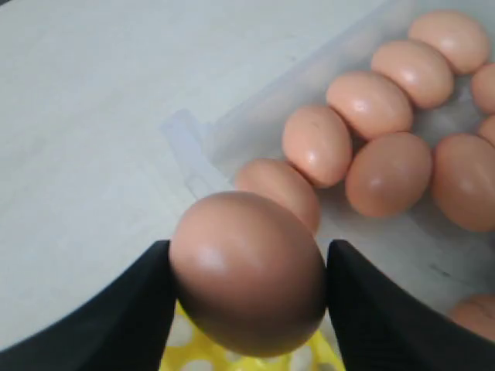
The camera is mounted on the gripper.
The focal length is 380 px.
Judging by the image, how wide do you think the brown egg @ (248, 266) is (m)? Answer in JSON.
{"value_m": 0.041}
